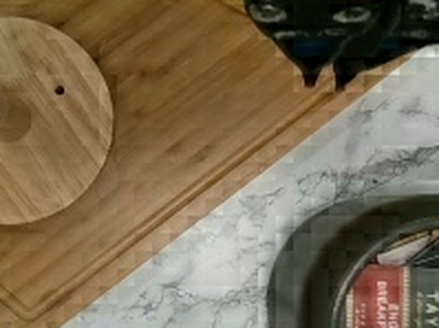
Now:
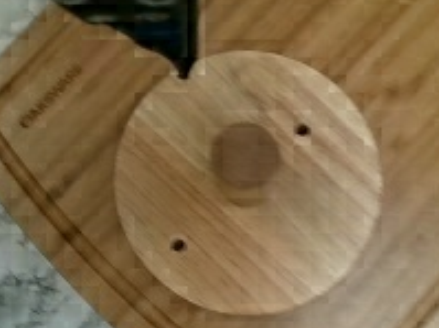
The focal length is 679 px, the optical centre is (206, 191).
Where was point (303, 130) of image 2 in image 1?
[59, 91]
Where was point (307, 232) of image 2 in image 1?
[46, 168]
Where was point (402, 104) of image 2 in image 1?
[150, 83]
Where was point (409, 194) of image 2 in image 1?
[139, 153]
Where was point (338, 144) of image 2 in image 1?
[83, 105]
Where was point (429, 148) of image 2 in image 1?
[161, 121]
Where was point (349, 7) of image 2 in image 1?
out of view
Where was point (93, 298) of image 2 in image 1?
out of view
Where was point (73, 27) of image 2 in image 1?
out of view
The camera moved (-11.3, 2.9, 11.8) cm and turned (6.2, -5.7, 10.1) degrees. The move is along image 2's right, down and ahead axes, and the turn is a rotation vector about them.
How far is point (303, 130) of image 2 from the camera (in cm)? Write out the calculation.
In image 1: (59, 91)
Lens distortion: small
With the camera's turn undone = (59, 91) rotated by (-6.2, 5.7, -10.1) degrees = (121, 187)
Parallax in x = 121 − 303 = -182 px
Pixels from centre = 121 − 206 = -85 px
Depth = (focal length × move right − pixels from centre × move ahead) / parallax = (679 × (-11.3) − (-85) × 11.8) / (-182) = (-7672.7 − (-1003)) / (-182) = -6669.7 / (-182) = 36.6 cm
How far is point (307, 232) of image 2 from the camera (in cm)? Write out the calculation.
In image 1: (46, 168)
Lens distortion: small
With the camera's turn undone = (46, 168) rotated by (-6.2, 5.7, -10.1) degrees = (120, 263)
Parallax in x = 120 − 307 = -187 px
Pixels from centre = 120 − 206 = -86 px
Depth = (focal length × move right − pixels from centre × move ahead) / parallax = (679 × (-11.3) − (-86) × 11.8) / (-187) = (-7672.7 − (-1014.8)) / (-187) = -6657.9 / (-187) = 35.6 cm
